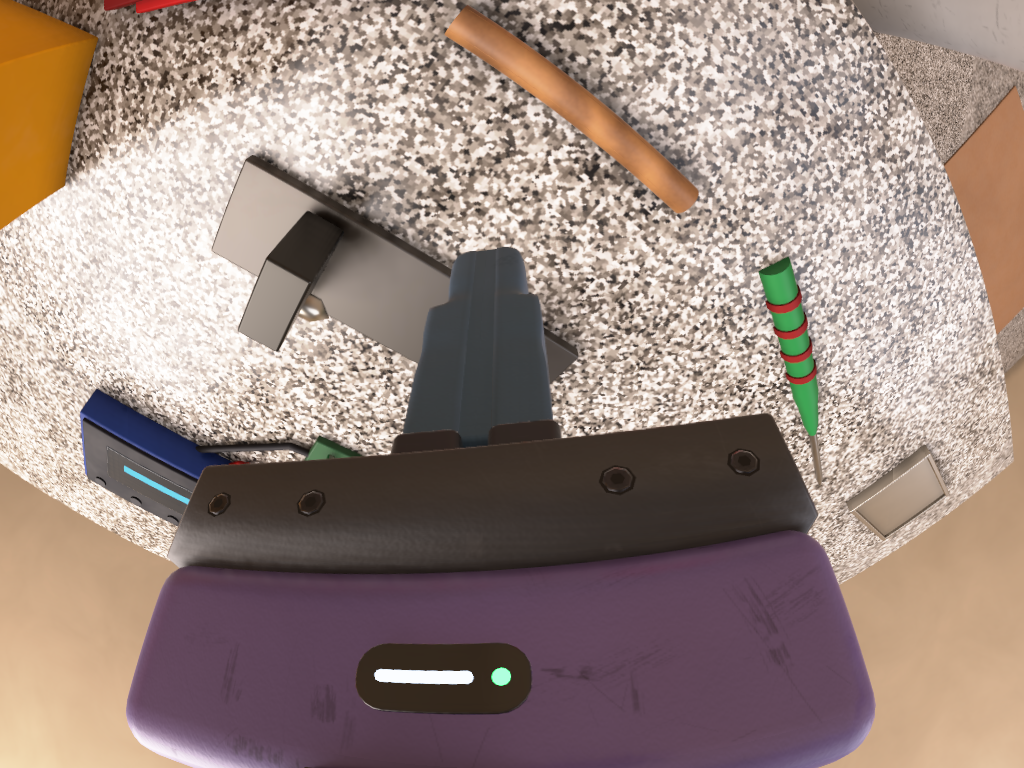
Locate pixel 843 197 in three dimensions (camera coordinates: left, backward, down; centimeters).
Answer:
(-24.8, -29.0, -13.9)

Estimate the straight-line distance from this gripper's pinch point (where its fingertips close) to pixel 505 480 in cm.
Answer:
9.6

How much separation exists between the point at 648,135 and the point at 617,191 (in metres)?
0.04

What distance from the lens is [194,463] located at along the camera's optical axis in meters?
0.44

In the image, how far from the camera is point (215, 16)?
0.20 meters

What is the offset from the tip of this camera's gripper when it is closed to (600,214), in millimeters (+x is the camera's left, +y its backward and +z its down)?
(-64, -158, -83)

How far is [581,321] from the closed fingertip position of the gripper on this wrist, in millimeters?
223

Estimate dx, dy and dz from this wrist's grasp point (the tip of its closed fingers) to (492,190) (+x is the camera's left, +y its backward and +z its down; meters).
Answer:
(0.007, -0.146, -0.094)

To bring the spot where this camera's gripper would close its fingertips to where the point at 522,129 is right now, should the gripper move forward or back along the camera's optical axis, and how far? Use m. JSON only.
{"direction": "forward", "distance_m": 0.120}

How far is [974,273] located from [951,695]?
6.254 feet

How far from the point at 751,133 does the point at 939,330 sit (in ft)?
1.05

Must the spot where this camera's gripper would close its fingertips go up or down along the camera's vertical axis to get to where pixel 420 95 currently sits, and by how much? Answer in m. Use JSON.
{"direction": "up", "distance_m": 0.142}

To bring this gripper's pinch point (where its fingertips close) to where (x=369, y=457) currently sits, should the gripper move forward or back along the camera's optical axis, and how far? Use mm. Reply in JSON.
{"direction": "back", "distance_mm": 79}

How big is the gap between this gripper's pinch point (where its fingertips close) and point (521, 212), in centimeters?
17.8

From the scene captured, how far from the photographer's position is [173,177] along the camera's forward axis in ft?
0.89

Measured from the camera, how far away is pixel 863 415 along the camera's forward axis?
44.6cm

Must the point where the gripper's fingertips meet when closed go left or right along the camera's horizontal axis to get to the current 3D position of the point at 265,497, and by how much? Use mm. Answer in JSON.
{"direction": "left", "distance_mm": 32}

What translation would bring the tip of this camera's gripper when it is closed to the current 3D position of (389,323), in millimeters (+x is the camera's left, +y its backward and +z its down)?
(84, -198, -14)

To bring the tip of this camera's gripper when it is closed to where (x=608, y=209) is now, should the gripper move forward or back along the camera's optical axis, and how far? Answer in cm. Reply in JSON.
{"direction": "forward", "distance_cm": 15.6}

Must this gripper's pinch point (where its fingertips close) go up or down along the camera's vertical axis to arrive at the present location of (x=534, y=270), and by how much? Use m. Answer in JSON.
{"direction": "up", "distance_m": 0.050}
